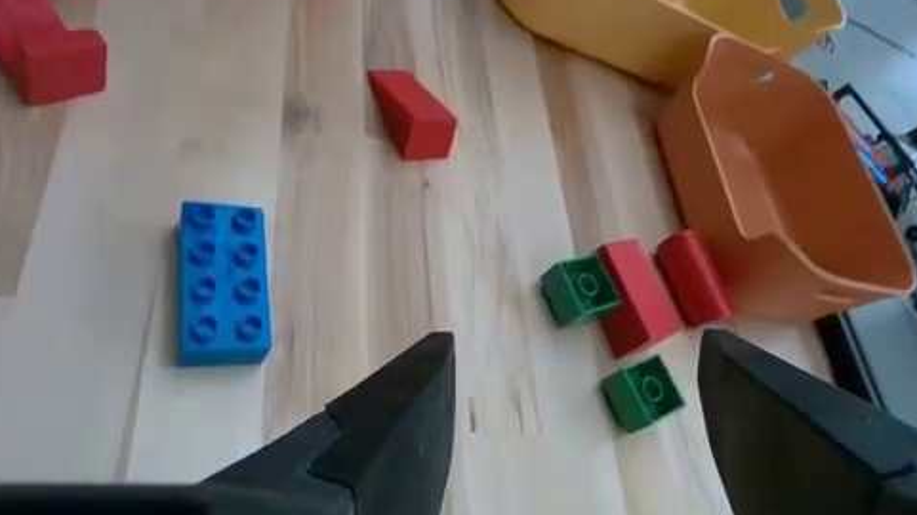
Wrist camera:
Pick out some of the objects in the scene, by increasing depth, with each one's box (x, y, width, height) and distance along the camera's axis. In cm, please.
1. blue toy brick: [177, 202, 96, 164]; 23.5 cm
2. green toy brick: [601, 357, 83, 76]; 31.9 cm
3. red curved block: [368, 71, 90, 89]; 33.4 cm
4. green toy brick: [541, 254, 79, 72]; 33.7 cm
5. red rectangular block: [597, 238, 86, 119]; 34.2 cm
6. red rectangular block: [656, 229, 78, 97]; 39.9 cm
7. orange plastic bin: [658, 36, 257, 284]; 53.9 cm

